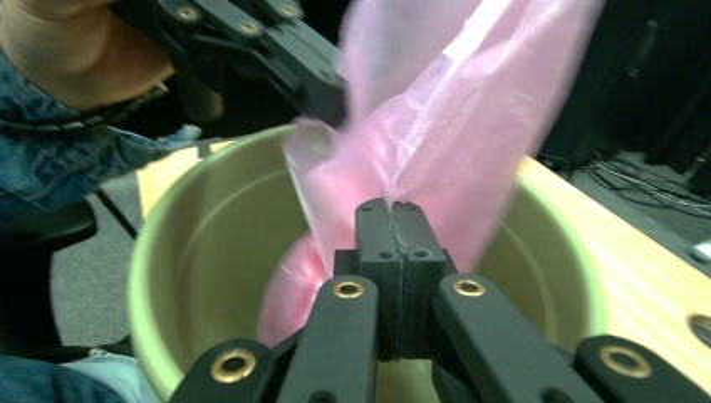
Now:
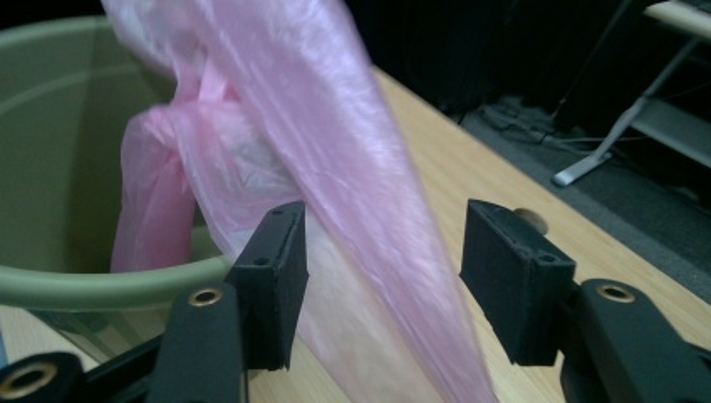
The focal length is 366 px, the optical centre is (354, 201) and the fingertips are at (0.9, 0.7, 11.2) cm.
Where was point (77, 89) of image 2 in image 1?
[268, 184]
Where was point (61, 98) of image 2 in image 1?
[252, 194]
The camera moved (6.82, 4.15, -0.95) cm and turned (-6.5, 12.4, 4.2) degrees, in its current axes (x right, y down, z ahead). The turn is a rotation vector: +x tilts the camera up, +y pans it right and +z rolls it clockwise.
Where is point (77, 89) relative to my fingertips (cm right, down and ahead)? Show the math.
In image 1: (268, 184)
Lens distortion: small
Corrected for the turn = (268, 184) rotated by (6.5, -12.4, -4.2) degrees = (174, 149)
Disparity in x = 174 - 77 = 97 px
Pixels from centre = 174 - 354 = -180 px
Depth = (focal length * move right - pixels from centre * move ahead) / disparity = (366 * 6.82 - (-180) * (-0.95)) / 97 = (2496.12 - 171) / 97 = 2325.12 / 97 = 24.0 cm
Right of the camera ≈ -18.4 cm
Down from the camera ≈ -7.4 cm
From the fingertips = (right, down, depth) - fingertips = (-18.4, -7.4, 24.0) - (0.9, 0.7, 11.2) = (-19.3, -8.1, 12.8) cm
If I closed now, would that point be between the fingertips? no
